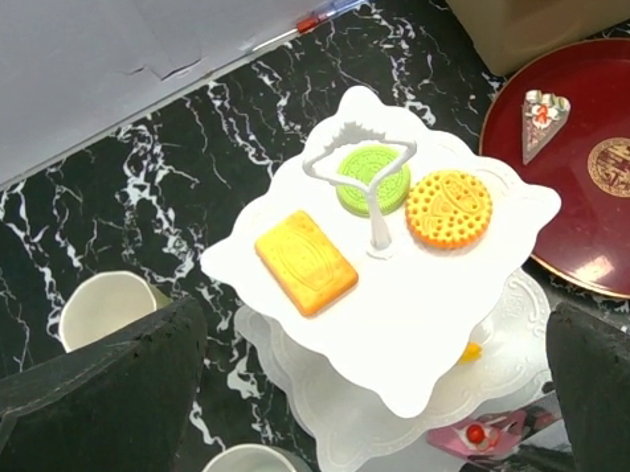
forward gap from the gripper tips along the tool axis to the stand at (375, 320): 0.079 meters
